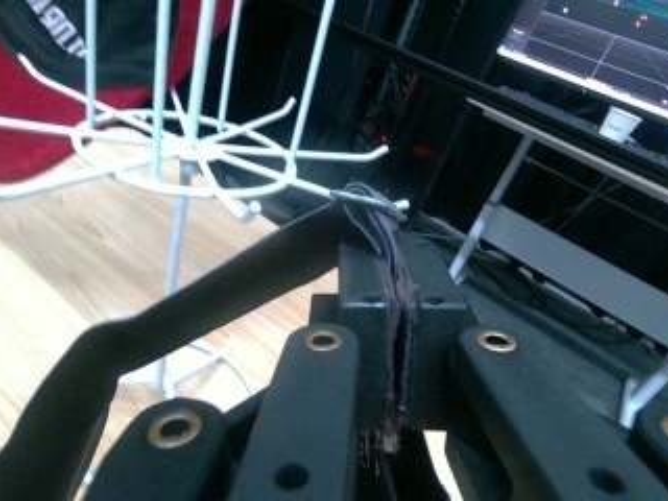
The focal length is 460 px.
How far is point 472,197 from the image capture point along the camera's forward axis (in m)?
2.068

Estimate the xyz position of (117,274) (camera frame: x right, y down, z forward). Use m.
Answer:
(-0.202, 0.022, 0.426)

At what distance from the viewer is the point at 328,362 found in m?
0.067

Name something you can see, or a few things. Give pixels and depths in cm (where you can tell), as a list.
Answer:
- visor (209, 282)
- rack (178, 147): 21.5 cm

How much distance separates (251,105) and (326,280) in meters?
1.277

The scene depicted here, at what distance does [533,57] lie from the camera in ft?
4.524

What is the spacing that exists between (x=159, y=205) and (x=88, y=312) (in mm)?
195

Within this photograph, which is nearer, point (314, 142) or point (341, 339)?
point (341, 339)

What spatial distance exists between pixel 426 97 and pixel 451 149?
1.701 feet

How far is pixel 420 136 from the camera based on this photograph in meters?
1.953

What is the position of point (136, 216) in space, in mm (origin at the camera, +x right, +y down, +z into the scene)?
(-222, -39, 512)

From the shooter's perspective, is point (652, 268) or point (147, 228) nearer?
point (147, 228)

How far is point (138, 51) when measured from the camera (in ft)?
1.003

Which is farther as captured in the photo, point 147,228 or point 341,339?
point 147,228

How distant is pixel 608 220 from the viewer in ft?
5.344

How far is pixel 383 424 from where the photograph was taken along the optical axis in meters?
0.082

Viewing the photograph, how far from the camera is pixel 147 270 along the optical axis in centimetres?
44.3

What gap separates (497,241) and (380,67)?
0.874 meters
